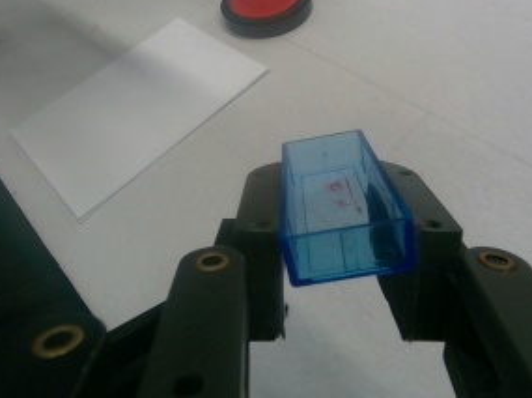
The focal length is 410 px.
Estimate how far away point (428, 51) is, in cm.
26.3
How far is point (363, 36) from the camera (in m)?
0.281
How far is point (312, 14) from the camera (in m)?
0.303
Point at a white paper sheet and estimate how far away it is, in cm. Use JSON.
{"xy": [99, 133], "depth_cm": 26.0}
